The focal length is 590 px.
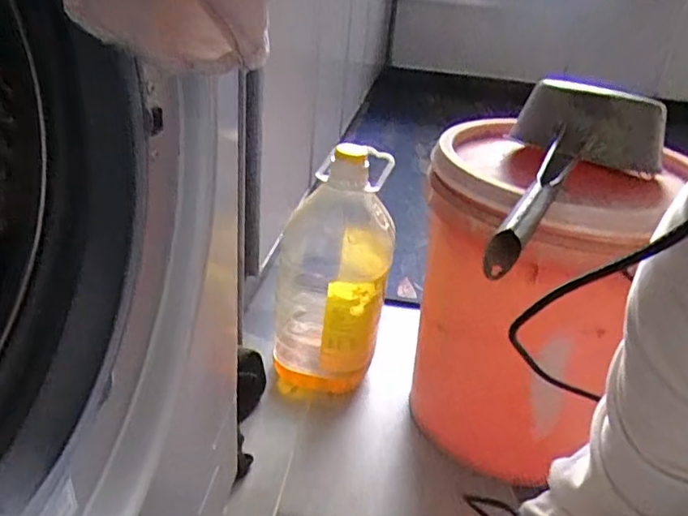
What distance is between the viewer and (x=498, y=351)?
0.698m

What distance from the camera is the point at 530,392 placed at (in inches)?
27.55

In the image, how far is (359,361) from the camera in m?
0.819

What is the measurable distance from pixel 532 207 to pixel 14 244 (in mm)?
464

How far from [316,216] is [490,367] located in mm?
291

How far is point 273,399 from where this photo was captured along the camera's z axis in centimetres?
82.9

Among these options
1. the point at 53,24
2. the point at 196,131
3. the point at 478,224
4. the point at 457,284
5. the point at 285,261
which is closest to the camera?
the point at 53,24

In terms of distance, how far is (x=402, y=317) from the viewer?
101.4 cm

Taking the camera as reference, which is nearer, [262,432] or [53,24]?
[53,24]

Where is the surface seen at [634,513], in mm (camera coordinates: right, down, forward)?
(160, 141, 326)

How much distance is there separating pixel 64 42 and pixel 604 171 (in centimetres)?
51.0

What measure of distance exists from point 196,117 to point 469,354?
45.7 centimetres

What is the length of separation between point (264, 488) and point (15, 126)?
48.3cm

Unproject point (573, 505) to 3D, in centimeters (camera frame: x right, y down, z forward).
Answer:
(13.9, 15.0, 36.0)

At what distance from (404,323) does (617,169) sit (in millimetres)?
486

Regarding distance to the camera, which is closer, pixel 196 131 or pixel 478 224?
pixel 196 131

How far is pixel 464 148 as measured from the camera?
0.710 metres

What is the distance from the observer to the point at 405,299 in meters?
1.079

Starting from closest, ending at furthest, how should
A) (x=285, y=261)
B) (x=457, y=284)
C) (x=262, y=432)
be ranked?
(x=457, y=284)
(x=262, y=432)
(x=285, y=261)

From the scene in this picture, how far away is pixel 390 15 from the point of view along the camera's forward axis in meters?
2.718

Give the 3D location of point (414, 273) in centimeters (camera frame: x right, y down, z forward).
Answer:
(14.7, 3.3, 122.5)

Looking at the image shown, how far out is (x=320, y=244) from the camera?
84.8 centimetres

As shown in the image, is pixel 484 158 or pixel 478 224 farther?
pixel 484 158
